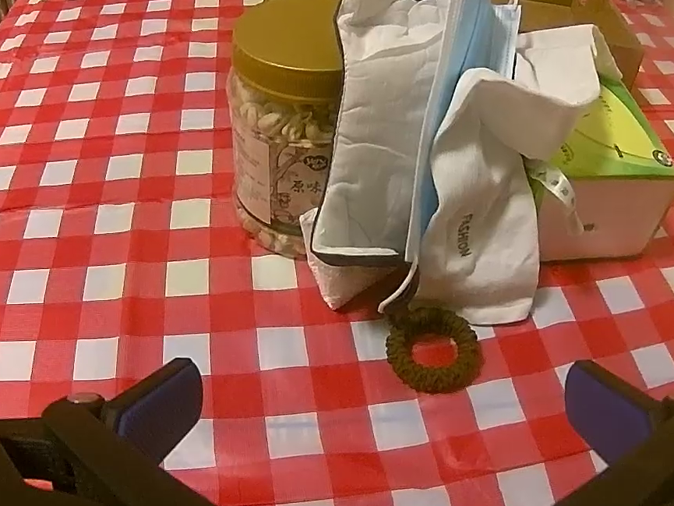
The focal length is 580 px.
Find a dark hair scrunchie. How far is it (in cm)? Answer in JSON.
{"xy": [433, 351], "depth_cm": 32.3}
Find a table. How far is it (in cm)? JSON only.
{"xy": [89, 199], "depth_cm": 38.2}
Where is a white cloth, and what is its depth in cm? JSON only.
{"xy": [377, 136], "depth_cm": 29.0}
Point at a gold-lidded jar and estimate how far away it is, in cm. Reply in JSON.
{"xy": [284, 121], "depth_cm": 30.1}
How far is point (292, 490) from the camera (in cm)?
26.2
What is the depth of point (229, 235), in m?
0.374
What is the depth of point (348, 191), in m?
0.295
